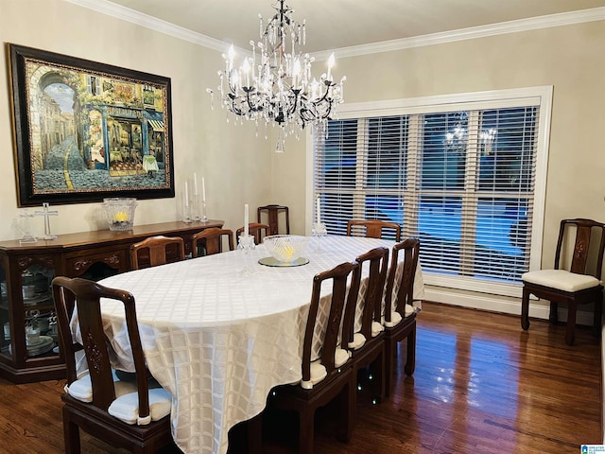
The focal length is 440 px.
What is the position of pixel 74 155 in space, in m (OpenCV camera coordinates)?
(-1.81, -0.57, 3.47)

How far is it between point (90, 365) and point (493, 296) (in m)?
4.02

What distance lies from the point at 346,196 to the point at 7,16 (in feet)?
12.1

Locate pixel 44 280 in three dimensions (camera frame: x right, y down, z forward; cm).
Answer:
(-181, 37, 307)

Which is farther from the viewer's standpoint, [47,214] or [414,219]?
[414,219]

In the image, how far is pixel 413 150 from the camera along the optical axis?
16.0 ft

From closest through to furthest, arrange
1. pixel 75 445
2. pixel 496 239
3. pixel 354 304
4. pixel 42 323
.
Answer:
pixel 75 445 < pixel 354 304 < pixel 42 323 < pixel 496 239

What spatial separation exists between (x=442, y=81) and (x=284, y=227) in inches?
102

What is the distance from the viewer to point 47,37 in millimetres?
3277

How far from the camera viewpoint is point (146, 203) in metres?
4.11

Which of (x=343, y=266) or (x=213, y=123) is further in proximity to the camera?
(x=213, y=123)

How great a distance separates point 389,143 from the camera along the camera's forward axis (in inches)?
198

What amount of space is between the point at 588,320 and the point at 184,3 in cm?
458

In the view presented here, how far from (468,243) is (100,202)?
3631 millimetres

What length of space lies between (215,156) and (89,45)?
165 centimetres

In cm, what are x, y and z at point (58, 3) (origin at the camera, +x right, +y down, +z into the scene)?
(-186, -170, 333)

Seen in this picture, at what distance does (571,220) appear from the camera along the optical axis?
402 centimetres

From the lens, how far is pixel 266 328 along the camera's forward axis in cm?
183

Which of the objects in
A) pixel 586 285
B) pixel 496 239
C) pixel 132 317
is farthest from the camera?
pixel 496 239

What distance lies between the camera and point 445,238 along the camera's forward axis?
481cm

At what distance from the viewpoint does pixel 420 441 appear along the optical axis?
2.36m

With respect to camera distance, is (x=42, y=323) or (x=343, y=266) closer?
(x=343, y=266)

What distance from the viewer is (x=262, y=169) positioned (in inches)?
221
